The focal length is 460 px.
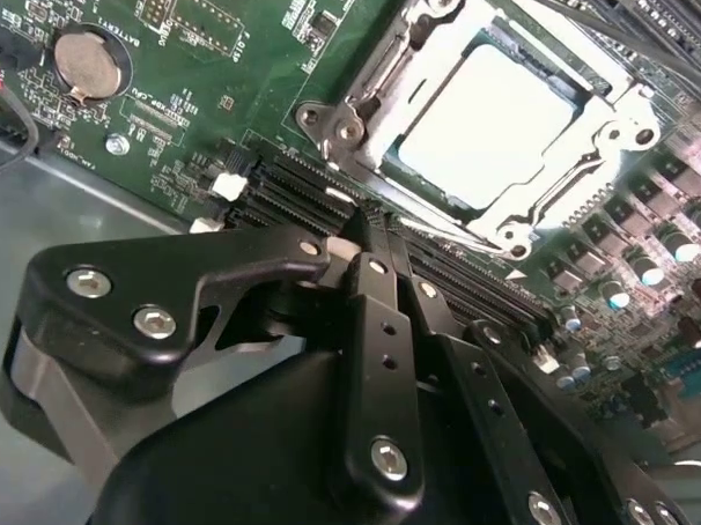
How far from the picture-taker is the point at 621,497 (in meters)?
0.080

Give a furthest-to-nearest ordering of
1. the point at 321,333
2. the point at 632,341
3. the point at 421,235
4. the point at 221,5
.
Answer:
1. the point at 632,341
2. the point at 421,235
3. the point at 221,5
4. the point at 321,333

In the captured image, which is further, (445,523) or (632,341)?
(632,341)

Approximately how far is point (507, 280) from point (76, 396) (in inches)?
6.36

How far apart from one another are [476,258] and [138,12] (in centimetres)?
14.3

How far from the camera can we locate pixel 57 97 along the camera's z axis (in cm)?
15.1

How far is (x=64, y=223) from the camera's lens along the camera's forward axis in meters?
0.148

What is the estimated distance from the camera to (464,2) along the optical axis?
12.3cm

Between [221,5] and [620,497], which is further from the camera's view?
[221,5]

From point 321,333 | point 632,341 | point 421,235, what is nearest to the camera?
point 321,333

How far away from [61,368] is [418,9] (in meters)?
0.121

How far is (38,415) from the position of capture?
7.5cm

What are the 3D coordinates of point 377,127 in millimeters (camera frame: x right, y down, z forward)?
(9, -43, 145)

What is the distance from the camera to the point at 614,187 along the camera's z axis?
0.531 ft

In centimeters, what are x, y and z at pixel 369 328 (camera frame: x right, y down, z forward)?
(0.4, 1.3, 8.9)

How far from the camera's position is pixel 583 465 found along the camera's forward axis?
8.8 centimetres

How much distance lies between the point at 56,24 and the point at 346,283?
0.396 feet

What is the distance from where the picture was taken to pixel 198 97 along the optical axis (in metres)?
0.149

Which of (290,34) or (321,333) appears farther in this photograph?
(290,34)

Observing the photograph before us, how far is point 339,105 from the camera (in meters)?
0.144

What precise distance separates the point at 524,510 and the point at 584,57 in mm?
127

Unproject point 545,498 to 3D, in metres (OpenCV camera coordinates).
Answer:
(0.029, 0.035, 0.068)

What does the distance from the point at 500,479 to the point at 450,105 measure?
0.107m
